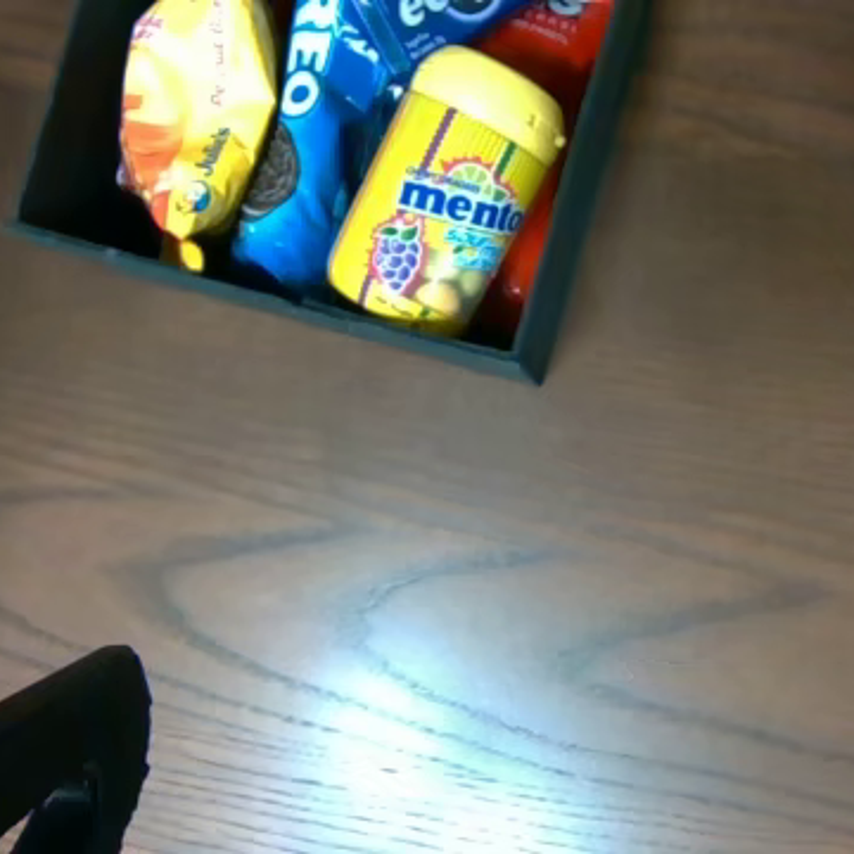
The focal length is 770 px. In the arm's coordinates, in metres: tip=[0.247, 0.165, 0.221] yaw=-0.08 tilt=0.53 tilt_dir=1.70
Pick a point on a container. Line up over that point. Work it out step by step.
Container: pixel (79, 214)
Spot straight below the gripper: (579, 558)
Offset right in the image ≈ -0.194 m
Offset up in the image ≈ 0.134 m
Image right, in the arm's axes = (cos(yaw), sin(yaw)) = (cos(-0.08), sin(-0.08)) = (0.997, -0.080)
Image up, in the arm's axes = (-sin(yaw), cos(yaw)) = (0.080, 0.997)
Move = offset right · image right + offset up · image up = -0.194 · (0.997, -0.080) + 0.134 · (0.080, 0.997) = (-0.183, 0.149) m
Target = tip + move = (0.247, 0.165) + (-0.183, 0.149) = (0.064, 0.314) m
Distance to move = √((-0.183)² + 0.149²) = 0.236 m
Lined up before moving (within 0.02 m)? 0.236 ≥ 0.02, so no
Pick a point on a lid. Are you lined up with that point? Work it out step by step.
Lid: pixel (468, 81)
Spot straight below the gripper: (579, 558)
Offset right in the image ≈ -0.033 m
Offset up in the image ≈ 0.160 m
Image right, in the arm's axes = (cos(yaw), sin(yaw)) = (cos(-0.08), sin(-0.08)) = (0.997, -0.080)
Image up, in the arm's axes = (-sin(yaw), cos(yaw)) = (0.080, 0.997)
Move = offset right · image right + offset up · image up = -0.033 · (0.997, -0.080) + 0.160 · (0.080, 0.997) = (-0.020, 0.162) m
Target = tip + move = (0.247, 0.165) + (-0.020, 0.162) = (0.227, 0.327) m
Distance to move = √((-0.020)² + 0.162²) = 0.163 m
Lined up (within 0.02 m)? 0.163 ≥ 0.02, so no
